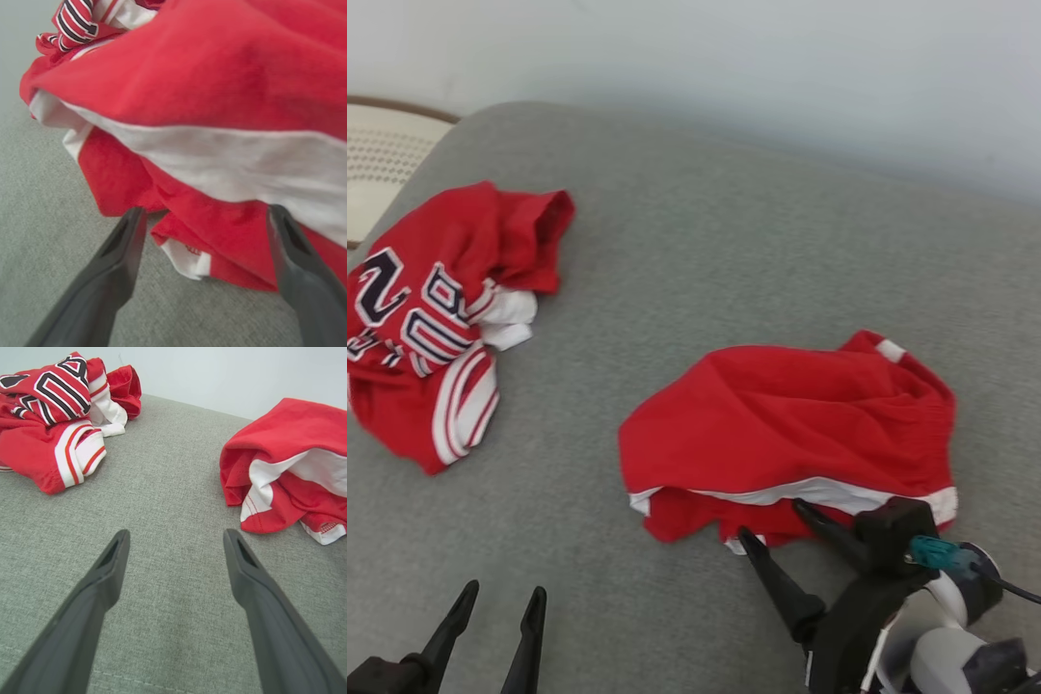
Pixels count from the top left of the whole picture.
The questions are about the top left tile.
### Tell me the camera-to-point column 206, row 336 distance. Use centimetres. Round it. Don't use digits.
Ten centimetres.

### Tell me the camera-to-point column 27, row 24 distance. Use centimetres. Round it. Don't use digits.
Eighty-two centimetres.

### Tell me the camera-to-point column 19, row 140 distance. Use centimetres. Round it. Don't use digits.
Thirty centimetres.

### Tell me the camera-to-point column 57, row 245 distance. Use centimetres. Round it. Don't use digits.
Eighteen centimetres.

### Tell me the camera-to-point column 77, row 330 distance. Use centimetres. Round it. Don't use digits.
Seven centimetres.

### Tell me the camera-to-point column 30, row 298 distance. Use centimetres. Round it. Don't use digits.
Seventeen centimetres.

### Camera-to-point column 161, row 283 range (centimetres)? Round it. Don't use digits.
Thirteen centimetres.

